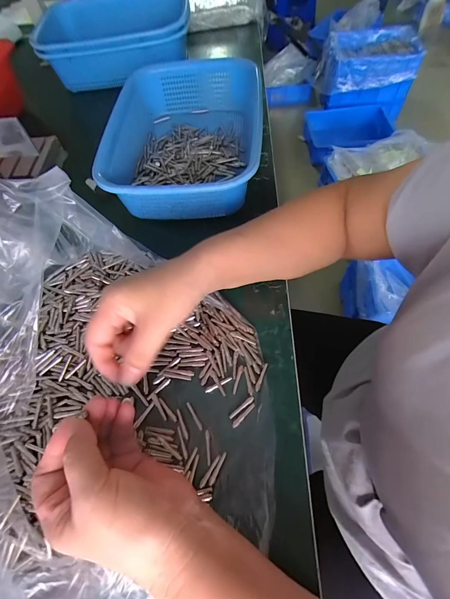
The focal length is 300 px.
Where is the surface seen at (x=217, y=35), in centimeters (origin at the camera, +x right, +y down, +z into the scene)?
(-1.7, -64.2, 73.0)

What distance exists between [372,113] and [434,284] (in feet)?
6.294

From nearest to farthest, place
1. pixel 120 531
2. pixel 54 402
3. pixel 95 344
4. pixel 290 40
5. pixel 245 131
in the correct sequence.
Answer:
1. pixel 120 531
2. pixel 95 344
3. pixel 54 402
4. pixel 245 131
5. pixel 290 40

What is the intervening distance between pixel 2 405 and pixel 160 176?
13.55 inches

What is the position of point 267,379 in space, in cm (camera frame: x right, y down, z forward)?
(4.3, 8.0, 30.3)

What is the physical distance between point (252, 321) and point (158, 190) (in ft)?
0.601

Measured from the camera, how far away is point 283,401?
291mm

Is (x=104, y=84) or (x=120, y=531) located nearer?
(x=120, y=531)

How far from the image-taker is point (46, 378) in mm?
316

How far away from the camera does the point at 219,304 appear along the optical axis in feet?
1.119

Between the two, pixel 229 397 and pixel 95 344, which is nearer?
pixel 95 344

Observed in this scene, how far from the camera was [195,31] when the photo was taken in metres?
0.728

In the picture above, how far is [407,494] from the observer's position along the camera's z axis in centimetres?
21.4

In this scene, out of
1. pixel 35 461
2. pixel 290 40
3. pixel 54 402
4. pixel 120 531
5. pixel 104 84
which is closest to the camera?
pixel 120 531

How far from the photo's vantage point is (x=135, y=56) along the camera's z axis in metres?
0.544

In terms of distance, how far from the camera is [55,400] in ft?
0.997

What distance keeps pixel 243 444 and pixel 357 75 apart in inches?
73.36

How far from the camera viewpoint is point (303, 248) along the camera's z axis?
0.317 metres

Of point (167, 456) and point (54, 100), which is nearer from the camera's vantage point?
point (167, 456)

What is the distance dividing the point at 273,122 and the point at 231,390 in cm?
219.7

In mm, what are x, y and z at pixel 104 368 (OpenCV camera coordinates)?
(-102, 59, 254)

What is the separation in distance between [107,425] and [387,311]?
0.760 m

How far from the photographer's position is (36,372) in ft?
1.037
